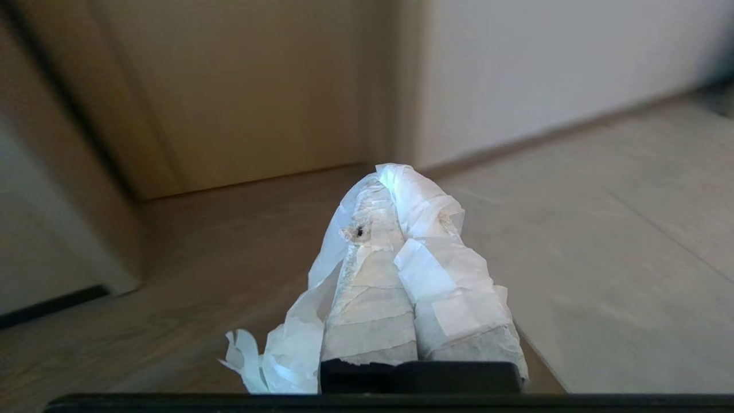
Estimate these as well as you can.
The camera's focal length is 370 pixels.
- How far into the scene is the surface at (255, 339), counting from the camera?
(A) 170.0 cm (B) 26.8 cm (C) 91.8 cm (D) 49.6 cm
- (C) 91.8 cm
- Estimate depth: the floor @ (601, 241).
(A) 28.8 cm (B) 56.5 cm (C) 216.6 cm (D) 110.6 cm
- (D) 110.6 cm
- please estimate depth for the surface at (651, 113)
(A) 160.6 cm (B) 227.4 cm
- (A) 160.6 cm
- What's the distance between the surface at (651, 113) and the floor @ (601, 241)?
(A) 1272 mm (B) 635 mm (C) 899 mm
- (C) 899 mm
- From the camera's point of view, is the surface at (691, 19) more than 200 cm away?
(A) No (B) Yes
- (A) No
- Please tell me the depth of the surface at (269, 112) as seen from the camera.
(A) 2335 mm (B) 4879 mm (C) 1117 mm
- (C) 1117 mm
